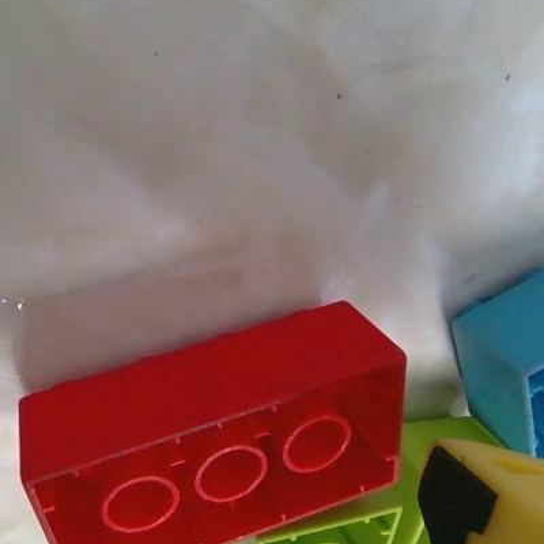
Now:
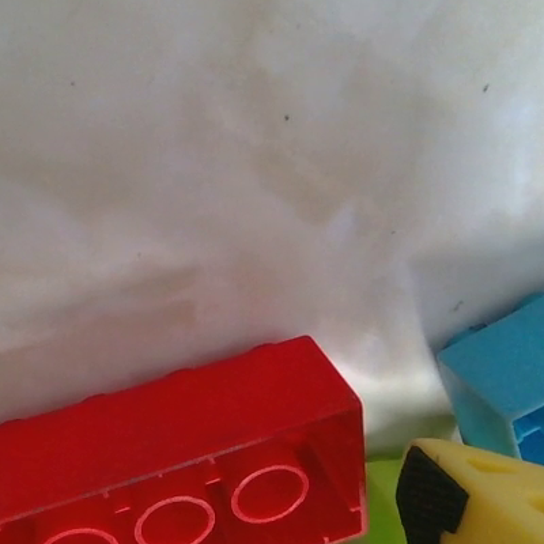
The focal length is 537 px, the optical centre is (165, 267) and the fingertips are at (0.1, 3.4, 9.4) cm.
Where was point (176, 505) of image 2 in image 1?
[233, 454]
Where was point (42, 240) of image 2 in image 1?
[112, 204]
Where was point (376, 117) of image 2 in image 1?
[414, 99]
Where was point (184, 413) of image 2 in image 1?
[239, 368]
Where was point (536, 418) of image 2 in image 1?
[542, 377]
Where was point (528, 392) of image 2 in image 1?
[539, 350]
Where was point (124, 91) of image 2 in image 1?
[200, 64]
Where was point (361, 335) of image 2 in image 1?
[385, 303]
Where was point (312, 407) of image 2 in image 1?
[358, 360]
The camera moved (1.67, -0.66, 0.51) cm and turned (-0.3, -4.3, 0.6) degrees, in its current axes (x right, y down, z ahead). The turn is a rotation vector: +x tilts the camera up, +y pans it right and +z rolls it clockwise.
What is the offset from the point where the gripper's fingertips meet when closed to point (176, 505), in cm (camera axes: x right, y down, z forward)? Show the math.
In image 1: (233, 454)
Lens distortion: small
With the camera's turn undone = (233, 454) rotated by (0.3, 4.3, -0.6) degrees = (276, 452)
Parallax in x = 276 - 176 = 100 px
Pixels from centre = 276 - 165 = 111 px
Depth = (focal length * move right - pixels from centre * move ahead) / parallax = (537 * 1.67 - 111 * 0.51) / 100 = (896.79 - 56.61) / 100 = 840.18 / 100 = 8.4 cm
Right of the camera = (x - centre x) * depth / focal length = (176 - 165) * 8.4 / 537 = 0.2 cm
Down from the camera = (y - centre y) * depth / focal length = (505 - 267) * 8.4 / 537 = 3.7 cm
From the fingertips = (right, down, depth) - fingertips = (0.2, 3.7, 8.4) - (0.1, 3.4, 9.4) = (0.1, 0.3, -1.0) cm
Would closing now pinch that exact spot? yes
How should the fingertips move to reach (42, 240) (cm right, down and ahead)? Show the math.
In image 1: (112, 204)
Lens distortion: small
With the camera's turn undone = (112, 204) rotated by (0.3, 4.3, -0.6) degrees = (152, 202)
Parallax in x = 152 - 42 = 110 px
Pixels from centre = 152 - 165 = -13 px
Depth = (focal length * move right - pixels from centre * move ahead) / parallax = (537 * 1.67 - (-13) * 0.51) / 110 = (896.79 - (-6.63)) / 110 = 903.42 / 110 = 8.2 cm
Right of the camera = (x - centre x) * depth / focal length = (42 - 165) * 8.2 / 537 = -1.9 cm
Down from the camera = (y - centre y) * depth / focal length = (240 - 267) * 8.2 / 537 = -0.4 cm
From the fingertips = (right, down, depth) - fingertips = (-1.9, -0.4, 8.2) - (0.1, 3.4, 9.4) = (-2.0, -3.8, -1.2) cm
Would closing now pinch that exact spot? no
